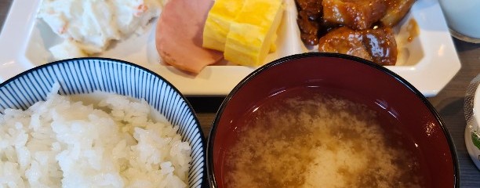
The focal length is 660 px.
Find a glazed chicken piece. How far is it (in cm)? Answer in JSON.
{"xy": [361, 44], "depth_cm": 38.6}
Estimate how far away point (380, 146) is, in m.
0.301
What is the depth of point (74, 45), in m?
0.383
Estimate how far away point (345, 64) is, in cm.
31.4
